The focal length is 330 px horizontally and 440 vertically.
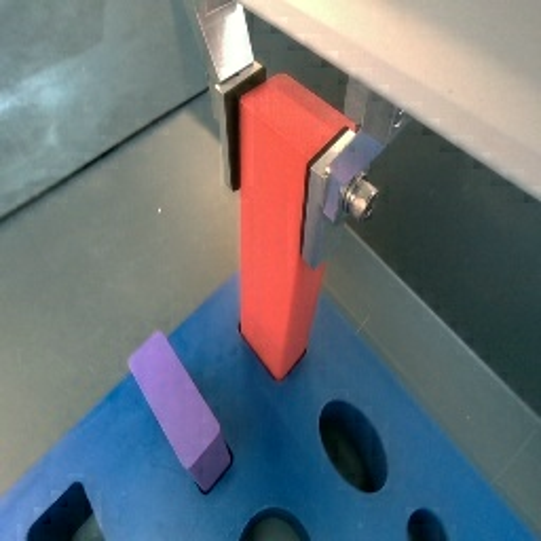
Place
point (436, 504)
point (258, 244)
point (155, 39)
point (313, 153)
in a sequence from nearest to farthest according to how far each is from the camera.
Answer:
point (313, 153) → point (258, 244) → point (436, 504) → point (155, 39)

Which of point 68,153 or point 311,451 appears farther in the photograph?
point 68,153

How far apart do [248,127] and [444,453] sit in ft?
0.593

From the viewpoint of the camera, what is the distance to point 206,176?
362 millimetres

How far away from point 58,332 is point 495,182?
35.6cm

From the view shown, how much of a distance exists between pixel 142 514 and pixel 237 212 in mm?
220

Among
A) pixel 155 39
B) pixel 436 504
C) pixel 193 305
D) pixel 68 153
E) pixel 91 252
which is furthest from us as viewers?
pixel 155 39

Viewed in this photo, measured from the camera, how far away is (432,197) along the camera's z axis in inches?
10.41

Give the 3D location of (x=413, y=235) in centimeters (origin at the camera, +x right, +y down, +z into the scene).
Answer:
(12.9, -2.3, 28.5)

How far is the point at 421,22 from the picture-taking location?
2.56 inches

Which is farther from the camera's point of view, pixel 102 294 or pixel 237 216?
pixel 237 216

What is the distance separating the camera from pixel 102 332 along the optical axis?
0.928ft

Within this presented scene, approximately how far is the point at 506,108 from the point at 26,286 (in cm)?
36.0

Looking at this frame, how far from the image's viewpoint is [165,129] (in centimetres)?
39.5

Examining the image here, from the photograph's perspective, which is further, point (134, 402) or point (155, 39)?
point (155, 39)

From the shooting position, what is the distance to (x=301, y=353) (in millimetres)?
214

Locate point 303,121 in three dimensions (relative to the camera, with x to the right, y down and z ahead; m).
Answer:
(0.014, -0.041, 0.120)

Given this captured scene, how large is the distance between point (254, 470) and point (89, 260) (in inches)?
8.84

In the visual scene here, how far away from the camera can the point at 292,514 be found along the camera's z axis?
182 millimetres

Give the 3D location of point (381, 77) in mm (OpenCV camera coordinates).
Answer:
(27, -33, 75)

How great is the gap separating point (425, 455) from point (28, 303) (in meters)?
0.330

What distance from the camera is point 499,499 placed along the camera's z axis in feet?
0.606

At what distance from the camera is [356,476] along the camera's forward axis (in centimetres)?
22.6
